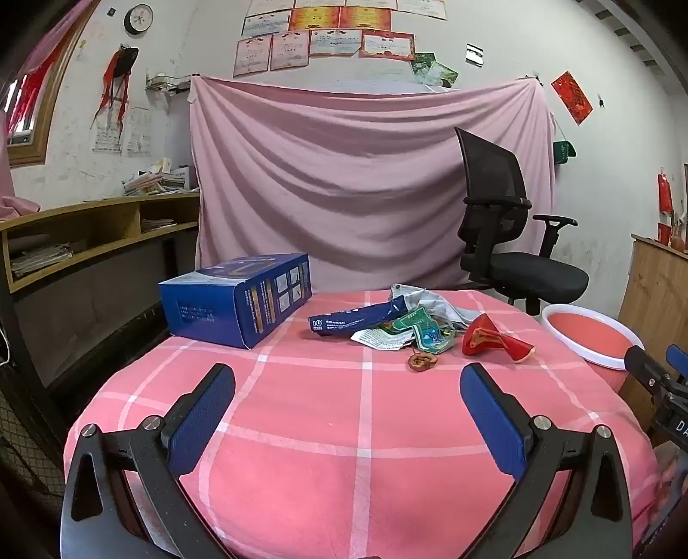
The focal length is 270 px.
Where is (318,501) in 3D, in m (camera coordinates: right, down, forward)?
(-0.016, 0.121, 0.116)

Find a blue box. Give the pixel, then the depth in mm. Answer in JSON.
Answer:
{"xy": [241, 296], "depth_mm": 253}

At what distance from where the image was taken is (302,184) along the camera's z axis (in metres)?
1.050

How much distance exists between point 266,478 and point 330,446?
49 mm

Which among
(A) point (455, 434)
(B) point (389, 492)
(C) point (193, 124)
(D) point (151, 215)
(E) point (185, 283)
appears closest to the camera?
(B) point (389, 492)

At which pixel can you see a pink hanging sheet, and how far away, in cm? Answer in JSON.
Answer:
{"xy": [365, 184], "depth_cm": 105.5}

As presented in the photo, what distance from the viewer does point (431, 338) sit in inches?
12.01

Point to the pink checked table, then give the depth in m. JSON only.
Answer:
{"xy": [301, 430], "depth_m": 0.170}

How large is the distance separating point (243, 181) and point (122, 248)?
605mm

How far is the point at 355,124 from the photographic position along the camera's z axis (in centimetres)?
97.7

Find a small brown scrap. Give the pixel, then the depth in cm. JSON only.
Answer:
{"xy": [422, 360], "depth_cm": 24.3}

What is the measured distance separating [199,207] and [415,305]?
1.112m

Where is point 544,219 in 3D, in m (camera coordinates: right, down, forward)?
(0.872, -0.311, 0.884)

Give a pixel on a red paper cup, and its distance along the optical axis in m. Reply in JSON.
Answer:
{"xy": [490, 338], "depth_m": 0.243}

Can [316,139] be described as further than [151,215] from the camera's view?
Yes

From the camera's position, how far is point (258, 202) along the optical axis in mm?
1062

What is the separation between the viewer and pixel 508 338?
0.231 m

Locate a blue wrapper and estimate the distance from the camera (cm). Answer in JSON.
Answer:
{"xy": [357, 318], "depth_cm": 30.6}

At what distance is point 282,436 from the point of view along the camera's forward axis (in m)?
0.163

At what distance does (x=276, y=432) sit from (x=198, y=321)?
0.570 ft

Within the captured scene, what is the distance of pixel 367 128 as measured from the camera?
38.76 inches

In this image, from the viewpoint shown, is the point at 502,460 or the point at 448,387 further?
the point at 448,387

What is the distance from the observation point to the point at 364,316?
0.306 meters
